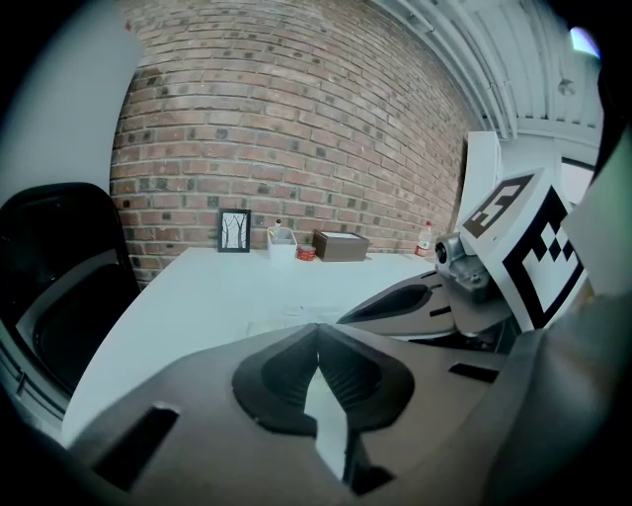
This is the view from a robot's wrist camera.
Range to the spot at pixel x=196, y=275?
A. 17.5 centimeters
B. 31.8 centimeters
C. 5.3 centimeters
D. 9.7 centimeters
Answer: B. 31.8 centimeters
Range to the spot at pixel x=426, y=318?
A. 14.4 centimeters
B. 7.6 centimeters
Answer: B. 7.6 centimeters
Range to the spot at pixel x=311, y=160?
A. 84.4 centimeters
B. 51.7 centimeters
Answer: B. 51.7 centimeters
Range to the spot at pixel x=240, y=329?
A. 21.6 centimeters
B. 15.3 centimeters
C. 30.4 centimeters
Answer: A. 21.6 centimeters
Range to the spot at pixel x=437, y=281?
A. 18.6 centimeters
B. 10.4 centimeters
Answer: B. 10.4 centimeters
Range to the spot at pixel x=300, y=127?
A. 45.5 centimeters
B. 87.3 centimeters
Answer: A. 45.5 centimeters
